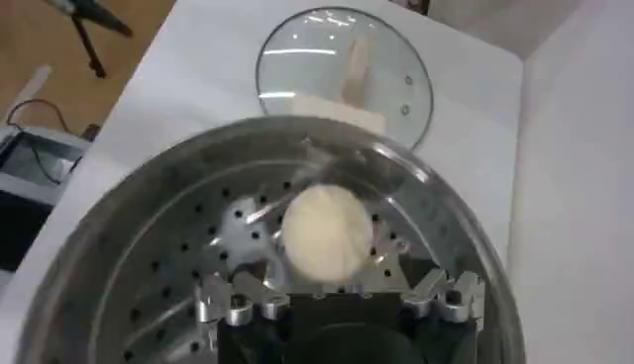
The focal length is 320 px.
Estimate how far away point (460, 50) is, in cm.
56.9
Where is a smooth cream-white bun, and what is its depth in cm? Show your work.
Position in the image: (327, 227)
Edges: (326, 185), (326, 282)
Apparent span = 282 - 185 = 97 px
Actual span ≈ 7.4 cm
Distance from the camera = focal length · actual span / apparent span = 320 · 7.4 / 97 = 24.4 cm
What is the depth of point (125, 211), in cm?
20.6
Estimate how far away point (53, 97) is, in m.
1.106
